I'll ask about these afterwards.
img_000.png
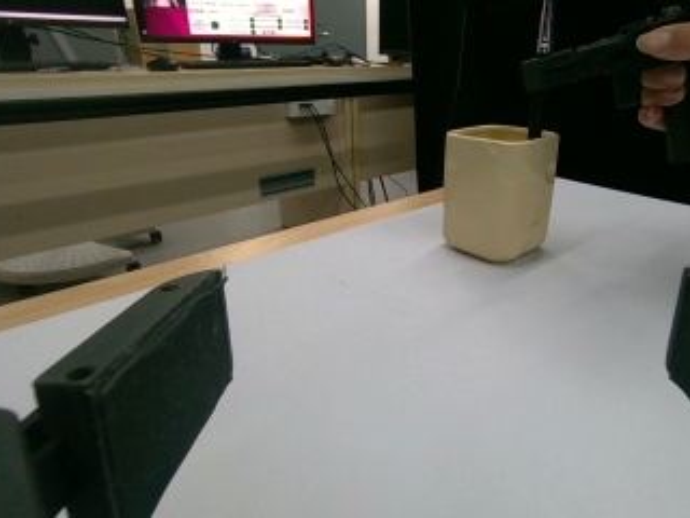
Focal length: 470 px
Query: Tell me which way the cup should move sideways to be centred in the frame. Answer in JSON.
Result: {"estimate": "left"}
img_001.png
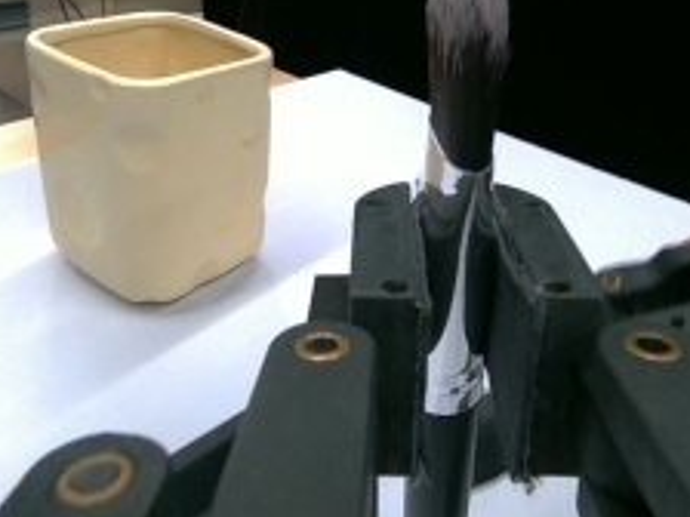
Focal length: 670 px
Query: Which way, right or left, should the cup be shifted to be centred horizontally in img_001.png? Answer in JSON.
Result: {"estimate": "right"}
